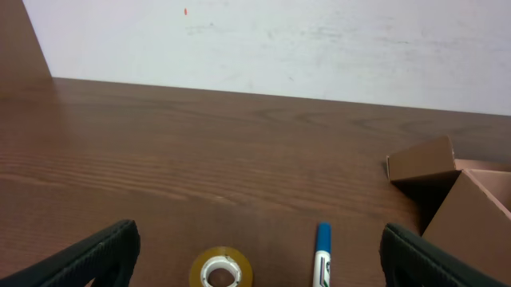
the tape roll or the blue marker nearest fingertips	the tape roll
